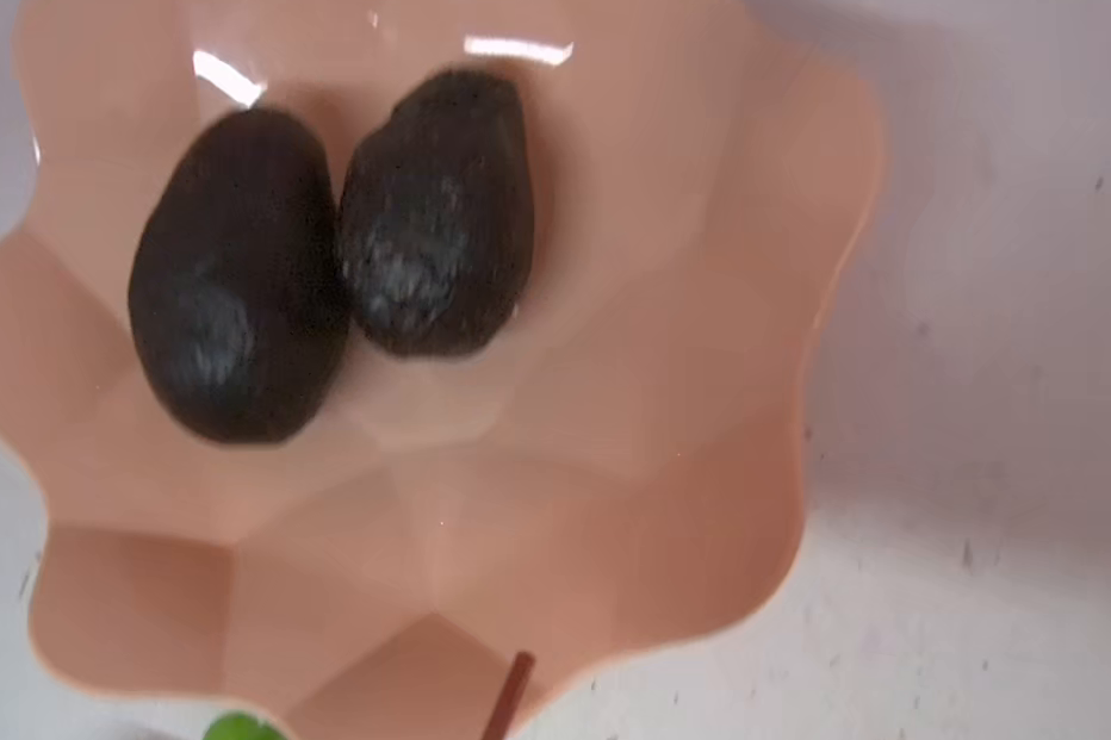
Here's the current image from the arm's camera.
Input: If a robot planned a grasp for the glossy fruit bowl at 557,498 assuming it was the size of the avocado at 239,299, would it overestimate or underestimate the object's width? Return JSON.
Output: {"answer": "underestimate"}
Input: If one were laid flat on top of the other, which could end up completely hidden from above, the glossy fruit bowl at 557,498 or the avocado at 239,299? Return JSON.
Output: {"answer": "the avocado"}
